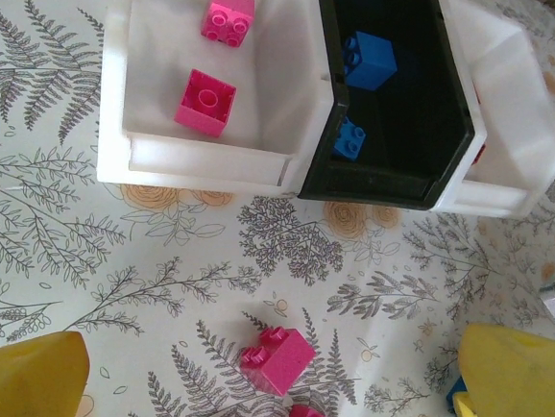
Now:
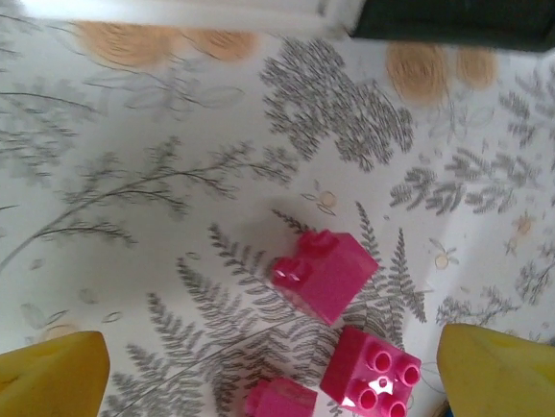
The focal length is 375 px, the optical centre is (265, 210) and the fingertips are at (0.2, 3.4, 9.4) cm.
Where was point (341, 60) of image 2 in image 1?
[293, 208]
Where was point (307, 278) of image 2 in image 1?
[266, 361]
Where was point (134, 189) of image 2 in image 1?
[146, 293]
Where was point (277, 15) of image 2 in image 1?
[252, 186]
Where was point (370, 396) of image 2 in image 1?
out of view
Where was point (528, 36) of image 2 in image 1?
[412, 200]
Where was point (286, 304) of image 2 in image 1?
[250, 384]
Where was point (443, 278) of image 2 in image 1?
[368, 368]
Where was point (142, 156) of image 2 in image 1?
[153, 269]
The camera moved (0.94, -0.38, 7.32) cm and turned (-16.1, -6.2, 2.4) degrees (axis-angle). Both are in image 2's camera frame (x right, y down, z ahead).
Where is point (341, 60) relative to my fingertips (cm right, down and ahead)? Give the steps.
Match in image 1: (293, 208)
Lens distortion: small
Without the rotation = (293, 208) rotated by (16.1, 6.2, -2.4) degrees = (334, 97)
Disparity in y = 97 - 60 = 37 px
Pixels from centre = 97 - 210 = -113 px
Depth = (focal length · move down - pixels from centre · move ahead) / disparity = (375 · (-0.38) - (-113) · 7.32) / 37 = (-142.5 - (-827.16)) / 37 = 684.66 / 37 = 18.5 cm
Right of the camera = (x - centre x) · depth / focal length = (341 - 265) · 18.5 / 375 = 3.7 cm
Down from the camera = (y - centre y) · depth / focal length = (60 - 210) · 18.5 / 375 = -7.4 cm
From the fingertips = (right, down, depth) - fingertips = (3.7, -7.4, 18.5) - (0.2, 3.4, 9.4) = (3.5, -10.8, 9.1) cm
Is that point where the fingertips would close? no
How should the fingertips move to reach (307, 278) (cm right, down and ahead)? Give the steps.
Match in image 1: (266, 361)
Lens distortion: small
Without the rotation = (266, 361) rotated by (16.1, 6.2, -2.4) degrees = (309, 248)
Disparity in y = 248 - 278 = -30 px
Pixels from centre = 248 - 210 = 38 px
Depth = (focal length · move down - pixels from centre · move ahead) / disparity = (375 · (-0.38) - 38 · 7.32) / (-30) = (-142.5 - 278.16) / (-30) = -420.66 / (-30) = 14.0 cm
Right of the camera = (x - centre x) · depth / focal length = (307 - 265) · 14.0 / 375 = 1.6 cm
Down from the camera = (y - centre y) · depth / focal length = (278 - 210) · 14.0 / 375 = 2.5 cm
From the fingertips = (right, down, depth) - fingertips = (1.6, 2.5, 14.0) - (0.2, 3.4, 9.4) = (1.4, -0.9, 4.6) cm
Is that point where the fingertips would close? no
